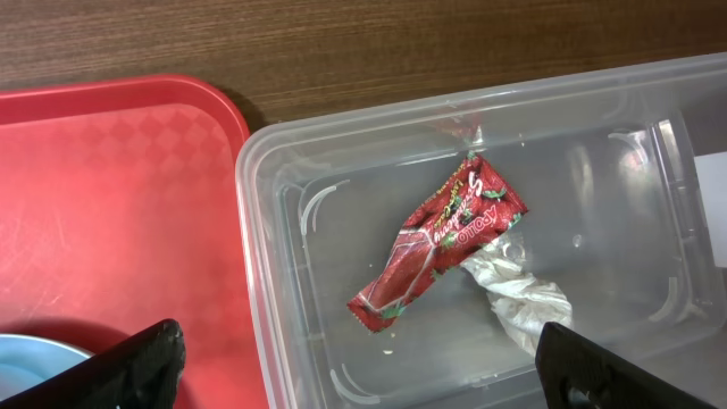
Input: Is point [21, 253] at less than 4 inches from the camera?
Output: no
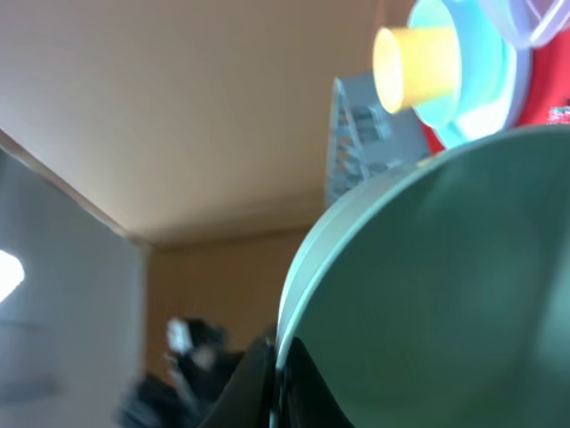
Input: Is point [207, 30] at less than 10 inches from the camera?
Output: no
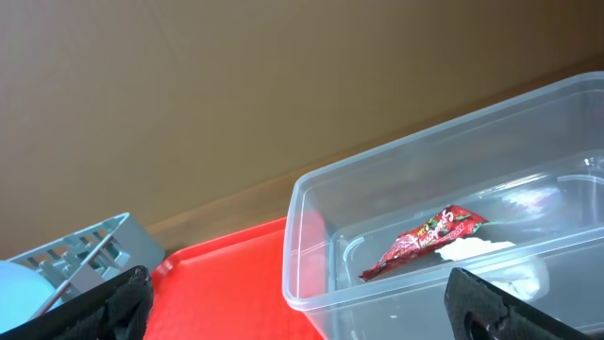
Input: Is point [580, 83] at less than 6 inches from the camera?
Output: no
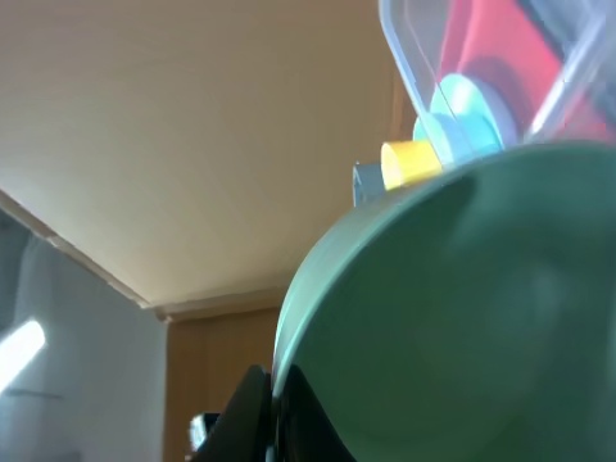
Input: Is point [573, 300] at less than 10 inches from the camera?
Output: yes
